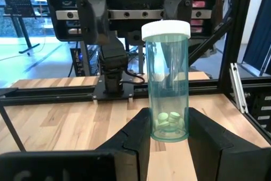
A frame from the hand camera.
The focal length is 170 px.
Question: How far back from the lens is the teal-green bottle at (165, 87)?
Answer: About 9.4 cm

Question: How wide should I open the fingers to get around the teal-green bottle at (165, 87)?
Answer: About 2.3 cm

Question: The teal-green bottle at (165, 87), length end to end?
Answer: About 6.5 cm

